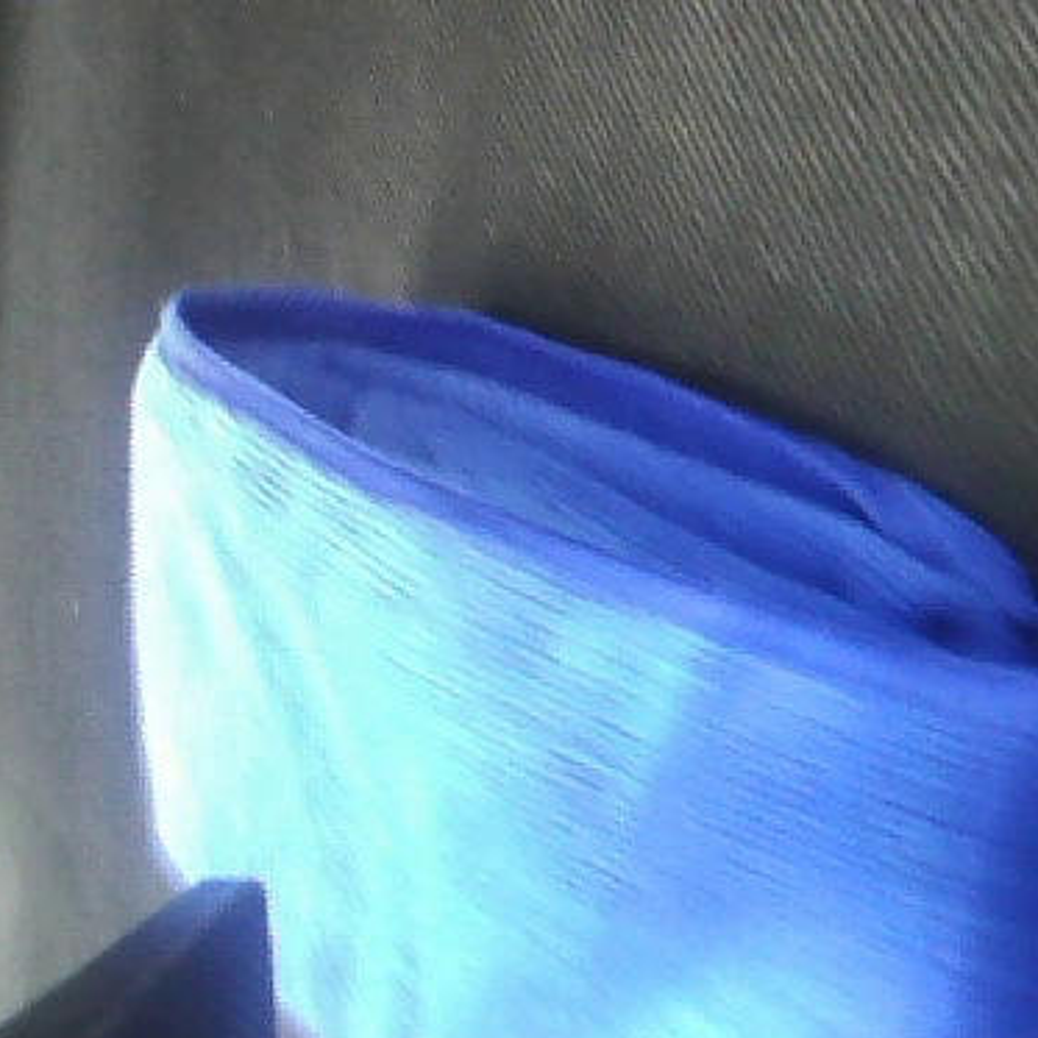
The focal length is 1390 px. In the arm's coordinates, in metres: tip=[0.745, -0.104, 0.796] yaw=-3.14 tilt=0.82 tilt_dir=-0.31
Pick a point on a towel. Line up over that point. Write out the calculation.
Towel: pixel (685, 813)
Going straight down, the gripper lands at: (814, 930)
Offset right in the image ≈ -0.015 m
Offset up in the image ≈ 0.009 m
Image right, in the arm's axes = (cos(yaw), sin(yaw)) = (cos(-3.14), sin(-3.14)) = (-1.000, -0.002)
Image up, in the arm's axes = (-sin(yaw), cos(yaw)) = (0.002, -1.000)
Move = offset right × image right + offset up × image up = -0.015 × (-1.000, -0.002) + 0.009 × (0.002, -1.000) = (0.015, -0.009) m
Target = tip + move = (0.745, -0.104) + (0.015, -0.009) = (0.760, -0.113) m
Length of the move = √(0.015² + (-0.009)²) = 0.017 m
Lined up before the move (within 0.02 m)? 0.017 < 0.02, so yes
